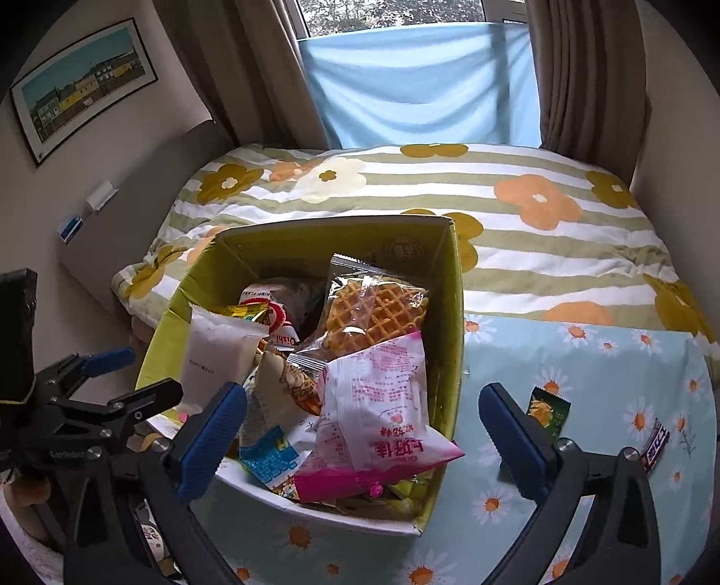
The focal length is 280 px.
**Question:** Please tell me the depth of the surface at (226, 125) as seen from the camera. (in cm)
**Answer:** It's about 104.6 centimeters away.

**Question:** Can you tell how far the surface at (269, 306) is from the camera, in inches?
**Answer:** I'd estimate 10.4 inches.

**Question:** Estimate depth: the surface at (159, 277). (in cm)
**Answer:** Depth: 67.6 centimeters.

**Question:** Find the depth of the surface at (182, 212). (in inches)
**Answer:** About 34.8 inches from the camera.

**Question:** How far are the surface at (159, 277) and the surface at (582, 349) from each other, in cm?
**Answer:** My estimate is 98.4 centimeters.

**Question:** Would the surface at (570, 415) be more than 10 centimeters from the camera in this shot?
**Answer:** Yes.

